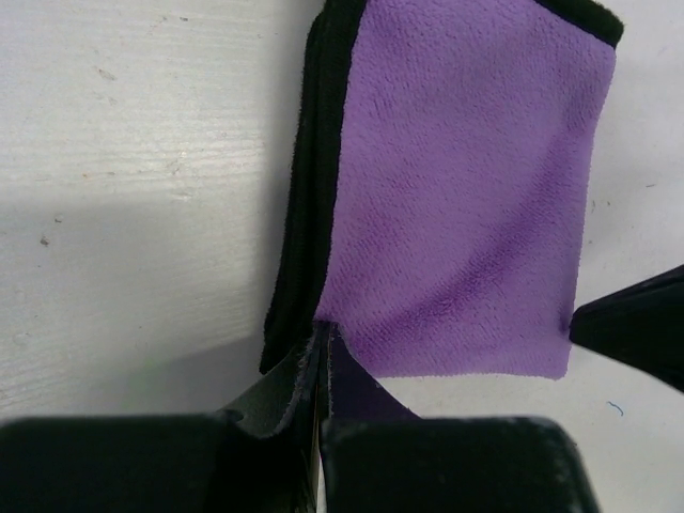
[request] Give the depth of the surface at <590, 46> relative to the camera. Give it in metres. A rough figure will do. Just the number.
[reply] 0.19
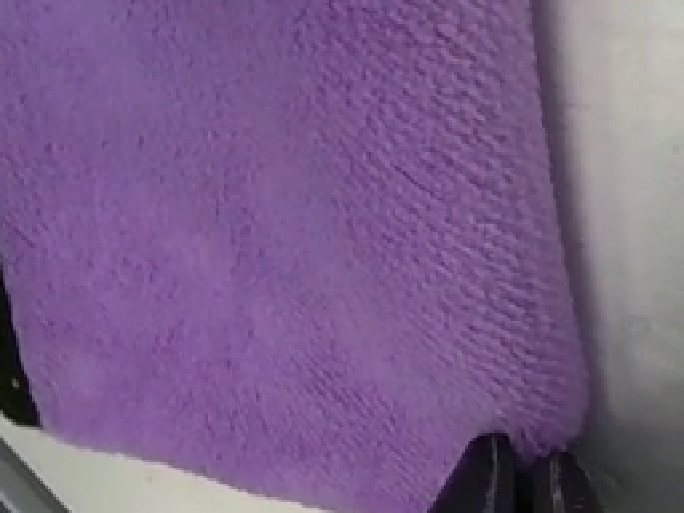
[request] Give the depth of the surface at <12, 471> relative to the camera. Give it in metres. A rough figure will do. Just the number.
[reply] 0.39
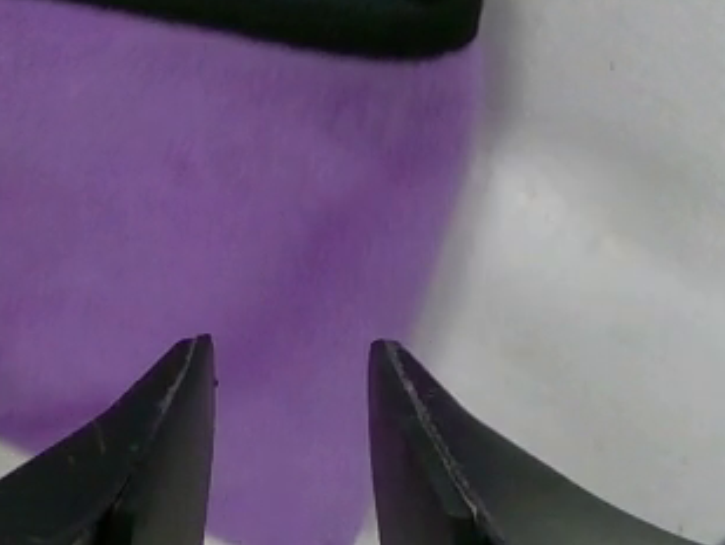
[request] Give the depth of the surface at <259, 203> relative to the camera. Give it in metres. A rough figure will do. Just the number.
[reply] 0.22
